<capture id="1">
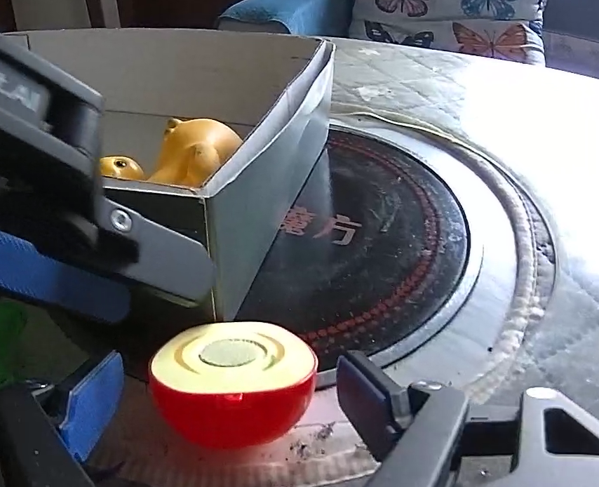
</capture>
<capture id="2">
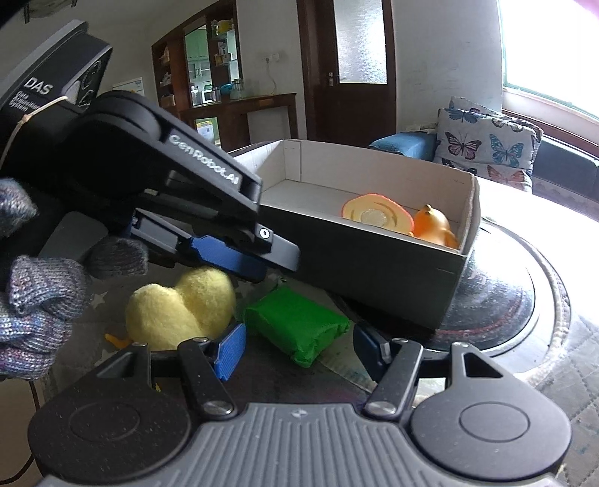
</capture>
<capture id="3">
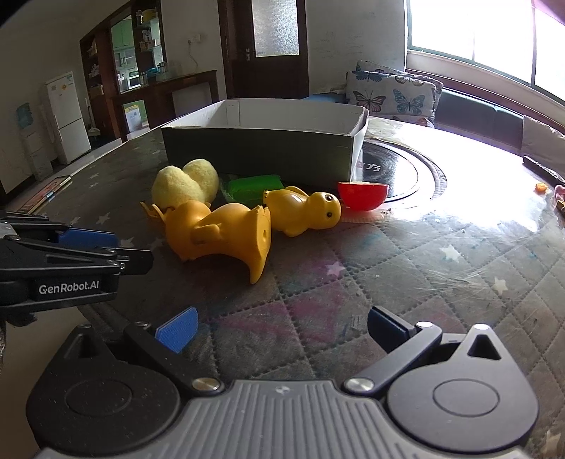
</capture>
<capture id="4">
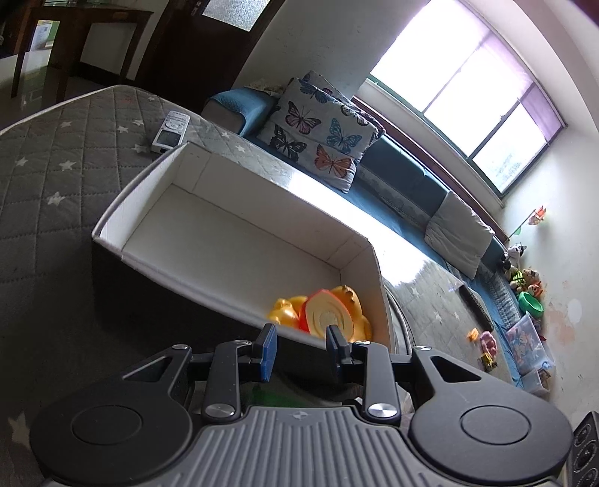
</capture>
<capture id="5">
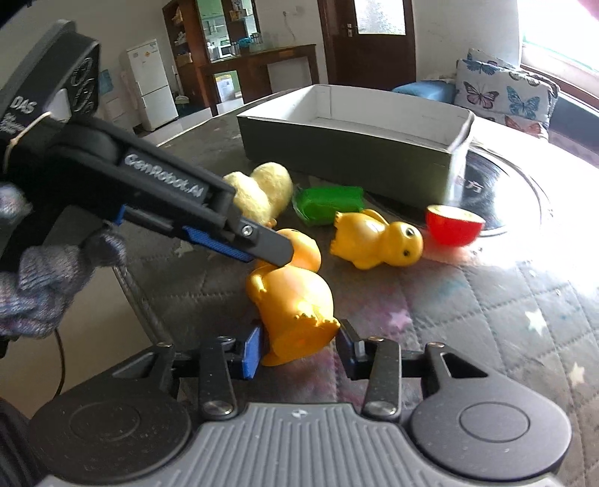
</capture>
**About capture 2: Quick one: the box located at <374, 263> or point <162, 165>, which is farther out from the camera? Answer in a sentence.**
Of point <162, 165> and the box located at <374, 263>, the one with the larger depth is the box located at <374, 263>.

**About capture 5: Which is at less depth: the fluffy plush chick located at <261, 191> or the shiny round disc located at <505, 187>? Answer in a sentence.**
Of the fluffy plush chick located at <261, 191> and the shiny round disc located at <505, 187>, the lower depth value goes to the fluffy plush chick.

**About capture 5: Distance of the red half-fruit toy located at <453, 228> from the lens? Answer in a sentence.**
In camera coordinates, the red half-fruit toy located at <453, 228> has a depth of 20.2 cm.

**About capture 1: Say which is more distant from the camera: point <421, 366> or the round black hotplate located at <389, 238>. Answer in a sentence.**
Of the pair point <421, 366> and the round black hotplate located at <389, 238>, the one farther out is the round black hotplate located at <389, 238>.

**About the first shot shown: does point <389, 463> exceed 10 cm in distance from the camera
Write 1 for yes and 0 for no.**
0

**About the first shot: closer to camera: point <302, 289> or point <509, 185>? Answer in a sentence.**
When point <302, 289> and point <509, 185> are compared by distance to the camera, the closer is point <302, 289>.

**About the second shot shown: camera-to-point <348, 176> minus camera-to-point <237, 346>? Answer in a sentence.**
Subtracting the depth of point <237, 346> from that of point <348, 176> gives 25.9 cm.

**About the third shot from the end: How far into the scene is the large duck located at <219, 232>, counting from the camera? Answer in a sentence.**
From where the picture was taken, the large duck located at <219, 232> is about 18.3 cm away.

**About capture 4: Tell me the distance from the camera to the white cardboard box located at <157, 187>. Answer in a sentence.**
The depth of the white cardboard box located at <157, 187> is 26.0 cm.

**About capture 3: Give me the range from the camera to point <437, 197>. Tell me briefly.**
Point <437, 197> appears at a camera distance of 28.8 cm.

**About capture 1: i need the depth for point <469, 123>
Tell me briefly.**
Along the camera's viewing axis, point <469, 123> is 37.2 cm out.

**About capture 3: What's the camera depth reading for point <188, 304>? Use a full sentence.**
The distance between the camera and point <188, 304> comes out to 18.7 cm.

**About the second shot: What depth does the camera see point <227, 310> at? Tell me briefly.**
The distance from the camera to point <227, 310> is 18.3 cm.

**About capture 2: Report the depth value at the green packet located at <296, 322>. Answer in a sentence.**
The green packet located at <296, 322> appears at a camera distance of 17.3 cm.

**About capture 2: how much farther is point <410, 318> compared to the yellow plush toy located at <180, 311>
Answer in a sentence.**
Point <410, 318> is more remote from the camera than the yellow plush toy located at <180, 311> by 3.5 cm.

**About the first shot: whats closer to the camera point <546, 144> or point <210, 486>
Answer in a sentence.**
Comparing point <546, 144> and point <210, 486>, the smaller distance from the camera belongs to point <210, 486>.

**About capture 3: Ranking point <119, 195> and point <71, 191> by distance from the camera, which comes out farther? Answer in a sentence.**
Comparing point <71, 191> and point <119, 195>, the more distant object is point <71, 191>.

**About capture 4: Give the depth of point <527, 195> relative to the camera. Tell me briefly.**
Looking through the camera, point <527, 195> is about 217.3 cm away.

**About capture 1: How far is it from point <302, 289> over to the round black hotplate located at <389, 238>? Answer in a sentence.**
The actual distance between point <302, 289> and the round black hotplate located at <389, 238> is close to 5.7 cm.

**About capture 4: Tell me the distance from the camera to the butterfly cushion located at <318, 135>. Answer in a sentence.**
Seen from the camera, the butterfly cushion located at <318, 135> lies at a depth of 149.0 cm.

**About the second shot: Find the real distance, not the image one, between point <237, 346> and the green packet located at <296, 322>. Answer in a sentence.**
The straight-line distance between point <237, 346> and the green packet located at <296, 322> is 6.7 cm.

